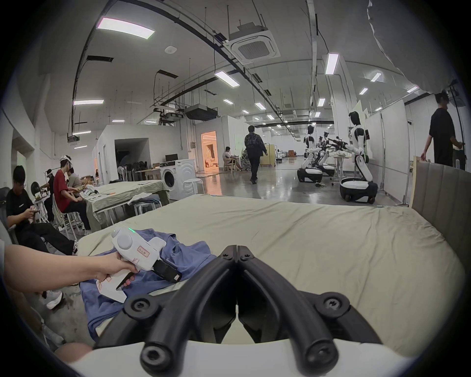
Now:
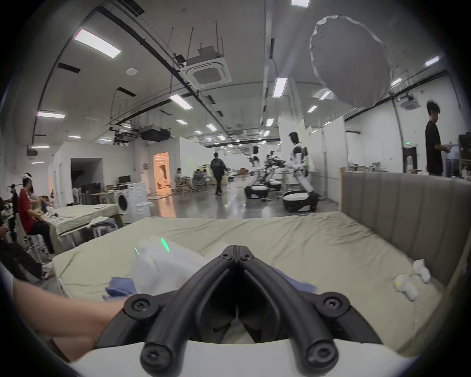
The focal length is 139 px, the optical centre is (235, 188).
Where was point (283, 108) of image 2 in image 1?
[336, 87]
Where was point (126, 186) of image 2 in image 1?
[174, 162]
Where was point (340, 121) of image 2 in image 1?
[401, 104]
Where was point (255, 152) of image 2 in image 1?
[310, 131]
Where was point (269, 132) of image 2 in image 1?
[320, 114]
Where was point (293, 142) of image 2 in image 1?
[353, 123]
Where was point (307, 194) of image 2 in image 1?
[366, 183]
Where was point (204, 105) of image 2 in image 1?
[251, 82]
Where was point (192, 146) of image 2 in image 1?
[241, 125]
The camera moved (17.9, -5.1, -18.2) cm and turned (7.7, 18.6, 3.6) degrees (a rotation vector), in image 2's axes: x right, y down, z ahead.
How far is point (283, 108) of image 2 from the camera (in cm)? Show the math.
Same point in image 1: (336, 87)
Lens distortion: too large to triangulate
Estimated depth ≈ 567.4 cm
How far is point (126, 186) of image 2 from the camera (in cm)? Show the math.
Same point in image 1: (174, 162)
Lens distortion: too large to triangulate
Estimated depth ≈ 233.9 cm
